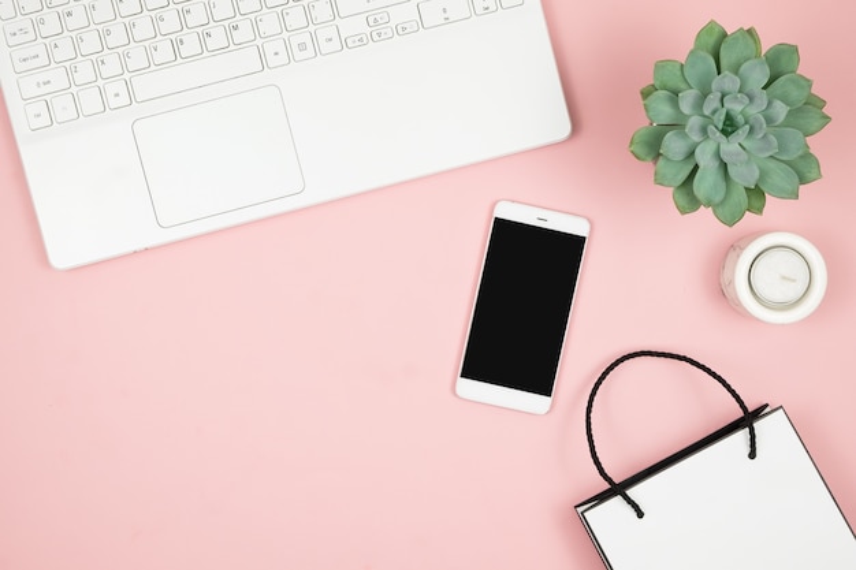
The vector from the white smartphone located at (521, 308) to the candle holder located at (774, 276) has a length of 178 mm.
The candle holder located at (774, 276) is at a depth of 881 mm.
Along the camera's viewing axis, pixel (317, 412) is 932 mm out.
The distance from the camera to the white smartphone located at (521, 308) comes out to 927 mm.
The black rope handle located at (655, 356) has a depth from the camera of 915 mm.
